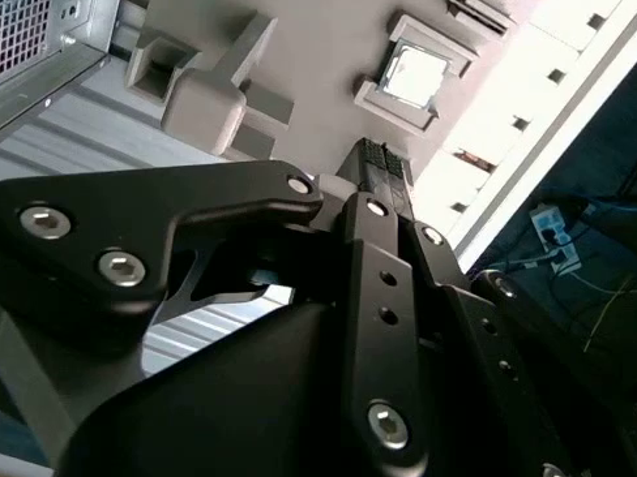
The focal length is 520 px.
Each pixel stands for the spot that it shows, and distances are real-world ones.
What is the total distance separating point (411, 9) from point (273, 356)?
0.297 m

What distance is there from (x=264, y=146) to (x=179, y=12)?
102 millimetres

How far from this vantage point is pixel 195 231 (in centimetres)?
9.2

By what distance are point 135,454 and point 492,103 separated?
35.2cm

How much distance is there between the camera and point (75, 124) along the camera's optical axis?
38.7 centimetres

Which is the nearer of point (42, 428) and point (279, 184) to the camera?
point (42, 428)

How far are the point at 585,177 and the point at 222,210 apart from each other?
1.386m

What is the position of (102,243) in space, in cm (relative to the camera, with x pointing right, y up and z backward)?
(-3.1, -0.1, -7.6)

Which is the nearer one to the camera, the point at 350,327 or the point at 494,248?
the point at 350,327

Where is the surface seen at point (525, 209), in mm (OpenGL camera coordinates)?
(553, 79, -1352)

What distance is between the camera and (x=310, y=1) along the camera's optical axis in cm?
31.9

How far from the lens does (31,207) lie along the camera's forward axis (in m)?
0.076

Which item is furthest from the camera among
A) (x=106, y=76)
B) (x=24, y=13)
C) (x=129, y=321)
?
(x=106, y=76)

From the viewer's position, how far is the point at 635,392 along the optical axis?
5.585ft

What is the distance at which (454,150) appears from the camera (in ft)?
1.241

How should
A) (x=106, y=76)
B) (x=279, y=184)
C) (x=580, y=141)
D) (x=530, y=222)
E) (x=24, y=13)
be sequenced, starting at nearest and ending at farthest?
(x=279, y=184), (x=24, y=13), (x=106, y=76), (x=580, y=141), (x=530, y=222)

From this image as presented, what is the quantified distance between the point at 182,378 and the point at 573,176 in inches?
55.12

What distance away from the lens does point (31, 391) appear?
72 mm

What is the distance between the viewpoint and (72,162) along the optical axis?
40.6 cm

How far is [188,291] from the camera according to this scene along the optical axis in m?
0.101

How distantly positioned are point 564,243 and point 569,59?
1.158 metres

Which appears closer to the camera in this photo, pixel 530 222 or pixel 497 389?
pixel 497 389

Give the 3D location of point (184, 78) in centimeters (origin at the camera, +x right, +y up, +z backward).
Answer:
(-5.5, 6.6, -21.3)
